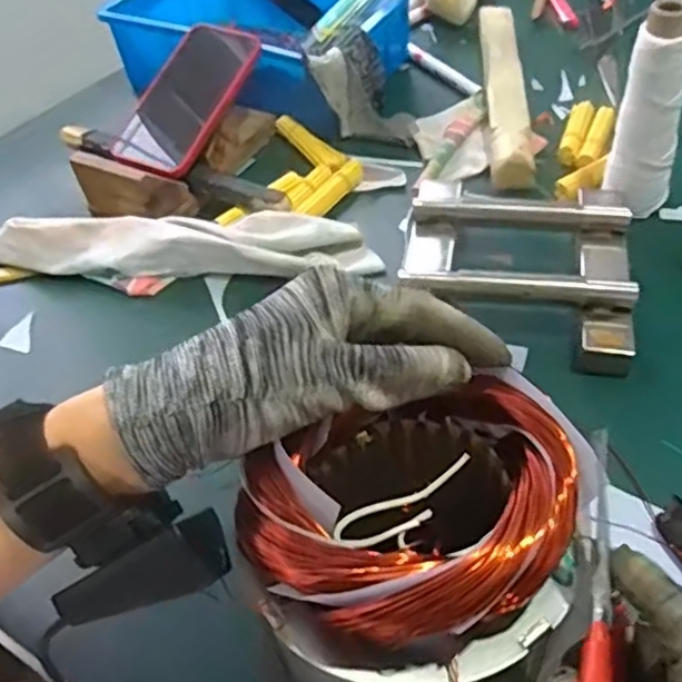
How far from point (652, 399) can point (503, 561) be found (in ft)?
1.03

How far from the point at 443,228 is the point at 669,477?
0.27 m

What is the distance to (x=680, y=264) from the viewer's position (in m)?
0.59

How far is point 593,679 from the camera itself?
9.03 inches

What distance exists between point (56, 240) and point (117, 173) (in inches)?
3.03

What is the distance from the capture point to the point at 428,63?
0.84m

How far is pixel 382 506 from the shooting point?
1.003 feet

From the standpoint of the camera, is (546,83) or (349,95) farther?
(546,83)

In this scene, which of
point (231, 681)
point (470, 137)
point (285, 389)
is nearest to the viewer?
point (285, 389)

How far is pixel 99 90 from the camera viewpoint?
862 millimetres

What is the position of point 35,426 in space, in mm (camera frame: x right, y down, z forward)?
(-114, 33, 283)

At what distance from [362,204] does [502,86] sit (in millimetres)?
197

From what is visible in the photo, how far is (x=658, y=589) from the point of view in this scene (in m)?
0.24

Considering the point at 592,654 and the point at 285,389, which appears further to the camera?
the point at 285,389

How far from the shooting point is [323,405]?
0.28 m

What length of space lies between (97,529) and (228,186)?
0.42 metres

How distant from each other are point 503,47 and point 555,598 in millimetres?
664

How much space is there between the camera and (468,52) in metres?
0.88

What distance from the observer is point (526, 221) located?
0.60m

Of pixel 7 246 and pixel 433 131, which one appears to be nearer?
pixel 7 246

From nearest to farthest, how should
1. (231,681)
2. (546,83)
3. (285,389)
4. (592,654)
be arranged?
(592,654) < (285,389) < (231,681) < (546,83)

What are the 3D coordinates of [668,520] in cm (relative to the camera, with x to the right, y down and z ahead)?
(19.8, 10.8, 41.5)

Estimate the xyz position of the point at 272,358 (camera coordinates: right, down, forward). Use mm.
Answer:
(-25, 7, 277)
